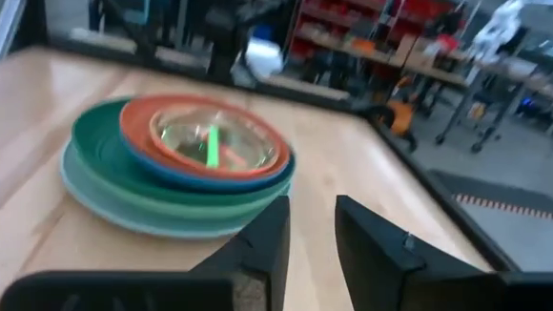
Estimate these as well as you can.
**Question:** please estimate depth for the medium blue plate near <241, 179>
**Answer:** 30.1 cm

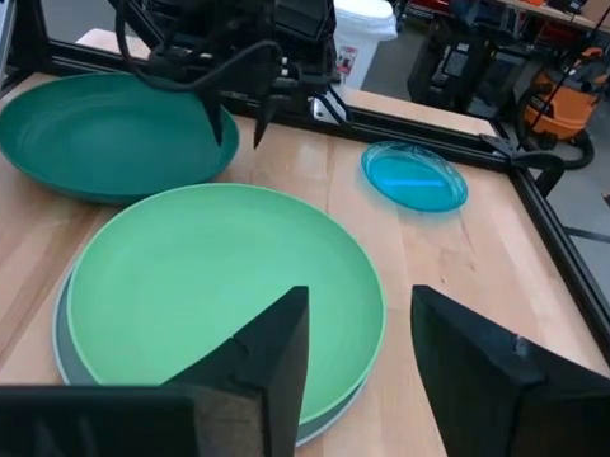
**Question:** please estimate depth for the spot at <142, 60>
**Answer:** 59.7 cm

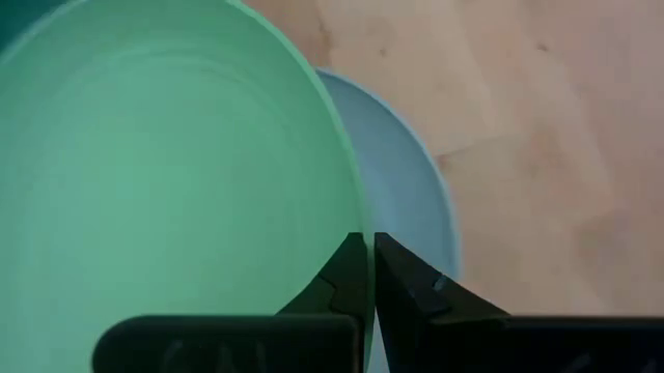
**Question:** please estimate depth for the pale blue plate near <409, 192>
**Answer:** 19.6 cm

